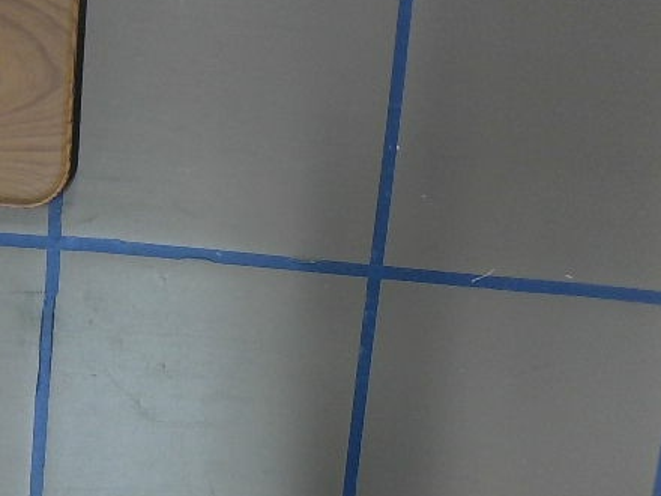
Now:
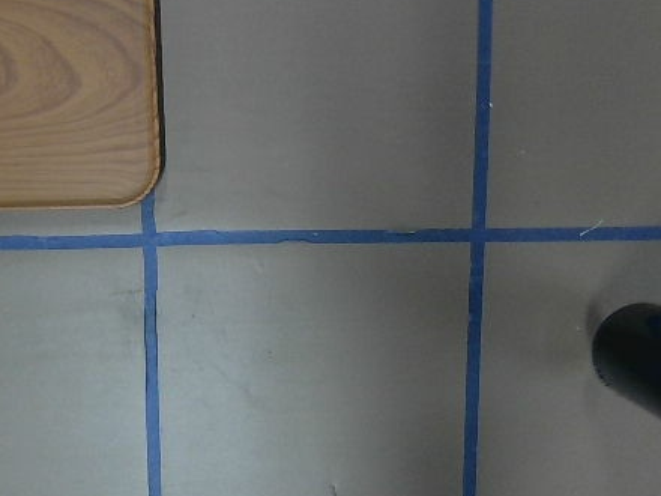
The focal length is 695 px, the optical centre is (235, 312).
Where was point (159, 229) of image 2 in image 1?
[65, 233]
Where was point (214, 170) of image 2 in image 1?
[124, 181]
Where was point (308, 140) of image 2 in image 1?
[220, 162]
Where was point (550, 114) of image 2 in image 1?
[453, 163]
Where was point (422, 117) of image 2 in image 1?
[332, 152]
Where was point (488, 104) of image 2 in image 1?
[396, 147]
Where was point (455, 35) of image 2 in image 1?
[370, 77]
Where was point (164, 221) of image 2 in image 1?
[70, 226]
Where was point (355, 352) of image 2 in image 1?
[247, 374]
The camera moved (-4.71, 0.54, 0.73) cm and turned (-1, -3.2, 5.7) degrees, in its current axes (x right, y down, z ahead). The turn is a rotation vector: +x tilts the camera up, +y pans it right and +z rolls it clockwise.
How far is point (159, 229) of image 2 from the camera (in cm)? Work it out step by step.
Match in image 1: (65, 233)
Lens distortion: small
Without the rotation = (65, 233) rotated by (1, 3.2, -5.7) degrees = (98, 237)
Parallax in x = 98 - 159 = -61 px
Pixels from centre = 98 - 235 = -137 px
Depth = (focal length × move right - pixels from centre × move ahead) / parallax = (695 × (-4.71) - (-137) × 0.73) / (-61) = (-3273.45 - (-100.01)) / (-61) = -3173.44 / (-61) = 52.0 cm
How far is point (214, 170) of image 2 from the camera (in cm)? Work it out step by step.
Match in image 1: (124, 181)
Lens distortion: small
Without the rotation = (124, 181) rotated by (1, 3.2, -5.7) degrees = (150, 179)
Parallax in x = 150 - 214 = -64 px
Pixels from centre = 150 - 235 = -85 px
Depth = (focal length × move right - pixels from centre × move ahead) / parallax = (695 × (-4.71) - (-85) × 0.73) / (-64) = (-3273.45 - (-62.05)) / (-64) = -3211.4 / (-64) = 50.2 cm
